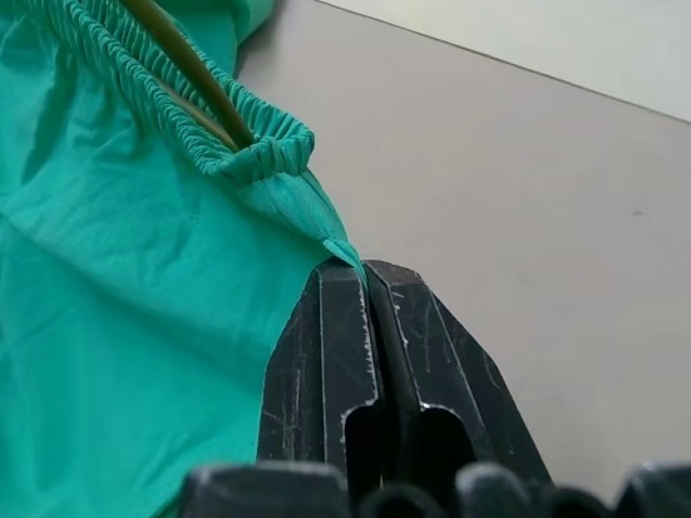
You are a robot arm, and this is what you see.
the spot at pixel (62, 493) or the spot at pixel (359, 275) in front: the spot at pixel (359, 275)
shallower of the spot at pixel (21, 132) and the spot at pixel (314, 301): the spot at pixel (314, 301)
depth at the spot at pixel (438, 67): 11 inches
